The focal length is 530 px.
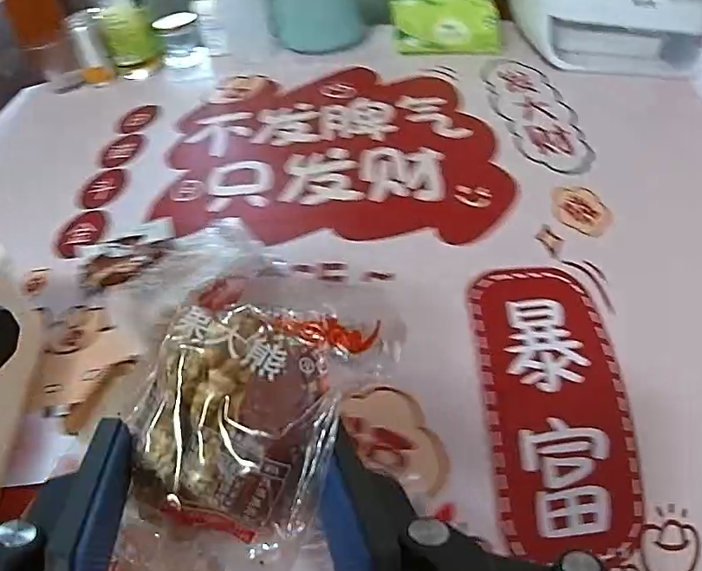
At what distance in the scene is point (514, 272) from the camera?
0.368 meters

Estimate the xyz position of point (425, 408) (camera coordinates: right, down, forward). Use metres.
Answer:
(0.045, 0.071, 0.305)

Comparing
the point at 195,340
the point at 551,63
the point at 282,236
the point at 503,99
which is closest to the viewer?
the point at 195,340

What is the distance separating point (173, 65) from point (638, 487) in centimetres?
70.1

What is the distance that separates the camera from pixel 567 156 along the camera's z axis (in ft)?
1.491

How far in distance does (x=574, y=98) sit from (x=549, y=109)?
0.046 m

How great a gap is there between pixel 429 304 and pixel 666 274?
7.62 inches

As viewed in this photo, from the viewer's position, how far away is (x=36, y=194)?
489 mm

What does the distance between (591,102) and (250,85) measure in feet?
1.286

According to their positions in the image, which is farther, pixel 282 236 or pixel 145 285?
pixel 282 236

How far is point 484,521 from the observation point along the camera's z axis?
0.841 ft

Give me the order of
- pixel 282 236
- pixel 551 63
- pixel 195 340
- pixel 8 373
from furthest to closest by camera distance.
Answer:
1. pixel 551 63
2. pixel 282 236
3. pixel 8 373
4. pixel 195 340

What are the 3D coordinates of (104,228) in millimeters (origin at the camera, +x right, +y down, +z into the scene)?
(-218, -52, 436)

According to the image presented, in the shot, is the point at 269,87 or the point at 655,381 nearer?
the point at 655,381

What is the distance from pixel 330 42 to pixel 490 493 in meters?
0.549

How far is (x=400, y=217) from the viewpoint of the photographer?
41.3 centimetres

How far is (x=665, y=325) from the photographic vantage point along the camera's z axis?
1.072 ft

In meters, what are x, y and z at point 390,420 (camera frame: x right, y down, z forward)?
(0.025, 0.077, 0.301)

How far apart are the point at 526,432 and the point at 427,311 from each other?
106 millimetres

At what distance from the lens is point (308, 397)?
0.109m

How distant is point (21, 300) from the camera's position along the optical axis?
12.36 inches

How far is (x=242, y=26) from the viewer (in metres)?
0.612

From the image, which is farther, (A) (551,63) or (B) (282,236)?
(A) (551,63)
